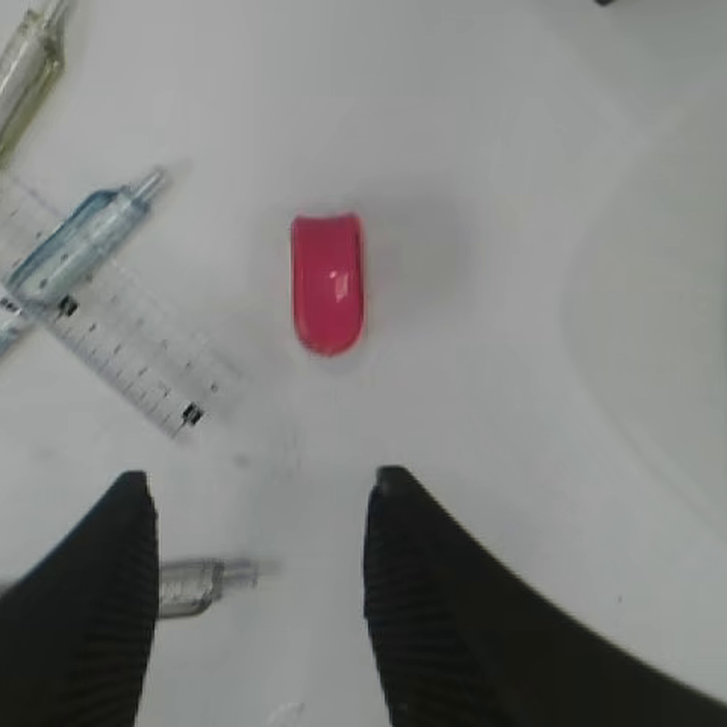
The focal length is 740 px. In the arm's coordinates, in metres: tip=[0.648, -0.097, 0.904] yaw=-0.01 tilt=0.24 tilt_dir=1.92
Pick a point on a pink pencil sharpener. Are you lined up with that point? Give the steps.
Pink pencil sharpener: pixel (327, 283)
Where the gripper would land: (282, 343)
Offset right in the picture ≈ 0.013 m
Offset up in the picture ≈ 0.023 m
Picture right, in the arm's axes = (cos(yaw), sin(yaw)) = (cos(-0.01), sin(-0.01)) = (1.000, -0.010)
Picture up, in the arm's axes = (-sin(yaw), cos(yaw)) = (0.010, 1.000)
Move = offset right × picture right + offset up × picture up = 0.013 × (1.000, -0.010) + 0.023 × (0.010, 1.000) = (0.013, 0.023) m
Goal = tip + move = (0.648, -0.097) + (0.013, 0.023) = (0.661, -0.074) m
Length of the move = √(0.013² + 0.023²) = 0.026 m
Lined up (within 0.02 m)? 0.026 ≥ 0.02, so no
